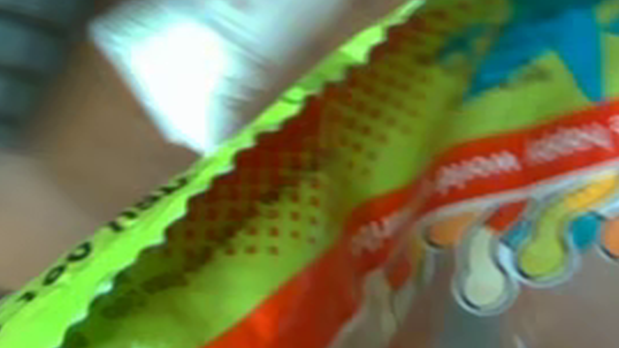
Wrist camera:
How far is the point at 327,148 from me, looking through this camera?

Around 9.4 cm.

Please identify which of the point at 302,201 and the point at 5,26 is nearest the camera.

The point at 302,201.

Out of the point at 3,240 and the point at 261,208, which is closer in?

The point at 261,208.

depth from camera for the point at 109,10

Around 47.1 cm.

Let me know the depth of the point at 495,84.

Around 12.1 cm.

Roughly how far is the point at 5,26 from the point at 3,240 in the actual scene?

Around 24.7 cm.

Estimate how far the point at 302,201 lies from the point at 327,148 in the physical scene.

Around 0.8 cm.

